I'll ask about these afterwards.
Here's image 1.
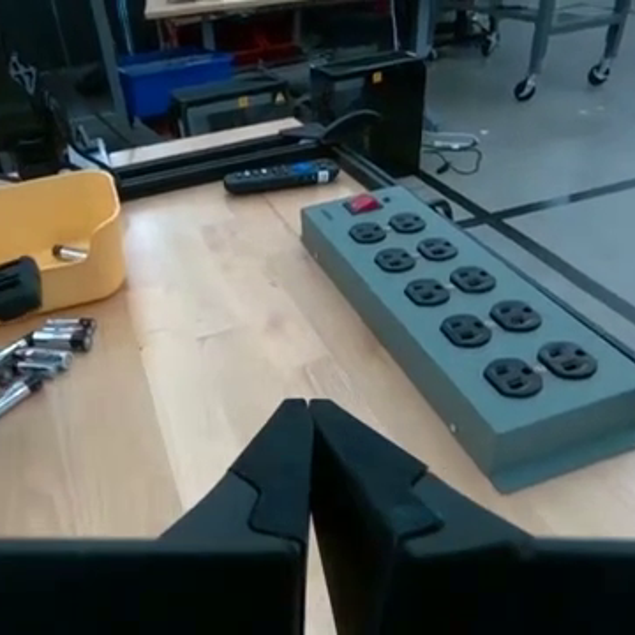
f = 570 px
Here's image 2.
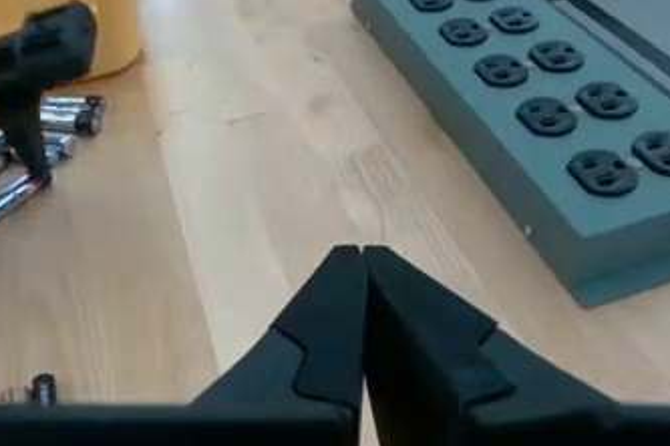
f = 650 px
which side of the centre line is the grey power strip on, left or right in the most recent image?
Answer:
right
